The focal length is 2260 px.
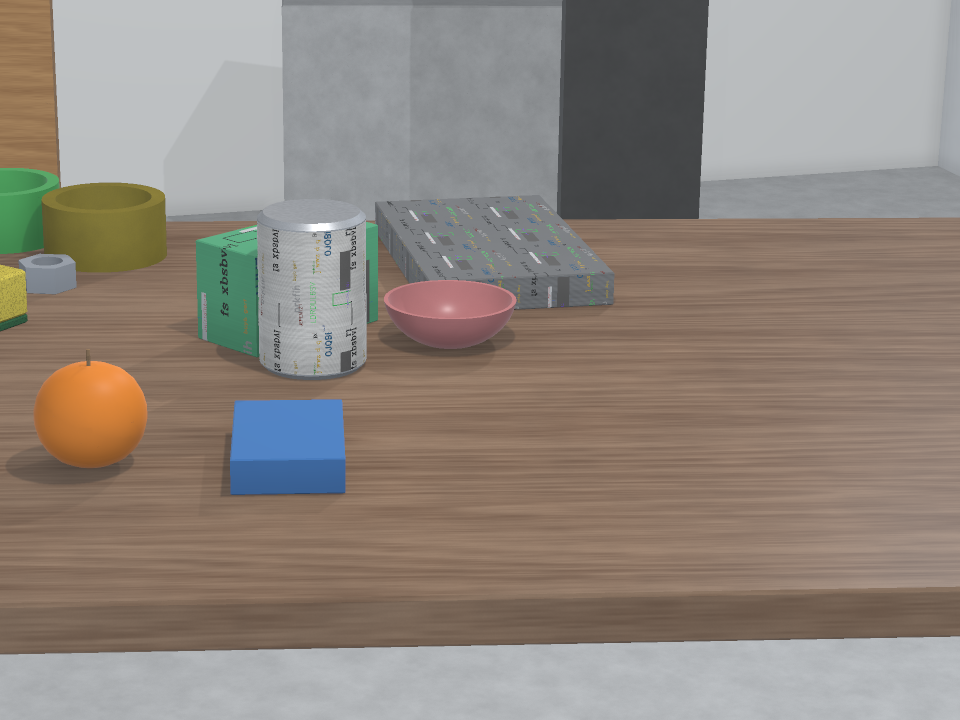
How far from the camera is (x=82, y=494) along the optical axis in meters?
1.340

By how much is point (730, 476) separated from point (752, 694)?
1.755 metres

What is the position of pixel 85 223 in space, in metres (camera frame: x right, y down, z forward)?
(-0.307, -0.106, 1.762)

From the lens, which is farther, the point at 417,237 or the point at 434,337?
the point at 417,237

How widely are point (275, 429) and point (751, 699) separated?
5.917ft

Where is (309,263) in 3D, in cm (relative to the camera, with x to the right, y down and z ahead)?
(-11.4, -6.4, 150.9)

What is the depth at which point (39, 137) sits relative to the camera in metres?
4.363

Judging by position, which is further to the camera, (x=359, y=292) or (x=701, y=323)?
(x=701, y=323)

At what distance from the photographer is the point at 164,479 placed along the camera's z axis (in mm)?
1364

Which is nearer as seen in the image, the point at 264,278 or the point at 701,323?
the point at 264,278

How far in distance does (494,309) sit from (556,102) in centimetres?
323.3

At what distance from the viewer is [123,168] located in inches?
209.44

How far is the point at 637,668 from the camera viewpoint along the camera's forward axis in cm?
315.1

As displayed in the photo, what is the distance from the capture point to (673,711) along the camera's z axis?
303.1cm

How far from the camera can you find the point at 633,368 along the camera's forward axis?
157.3cm

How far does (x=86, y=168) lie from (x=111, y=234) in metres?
3.600

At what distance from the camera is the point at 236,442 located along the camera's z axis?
1.361 meters
